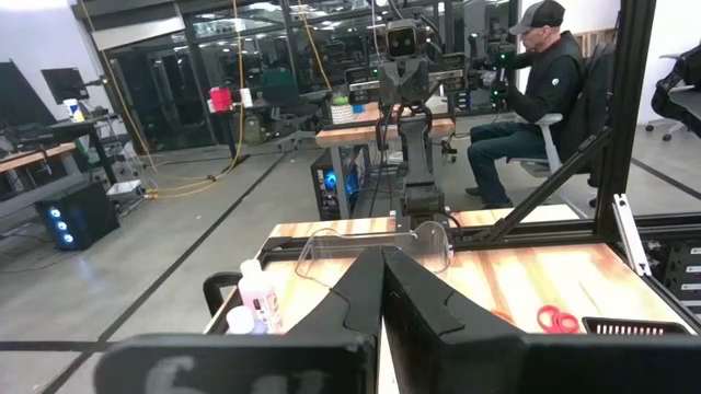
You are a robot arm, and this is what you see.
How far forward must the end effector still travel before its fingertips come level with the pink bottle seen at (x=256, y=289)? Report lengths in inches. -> Approx. 13.2 inches
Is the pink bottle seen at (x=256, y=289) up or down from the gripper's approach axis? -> Down
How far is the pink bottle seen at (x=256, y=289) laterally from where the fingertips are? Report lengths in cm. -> Left by 14.9 centimetres
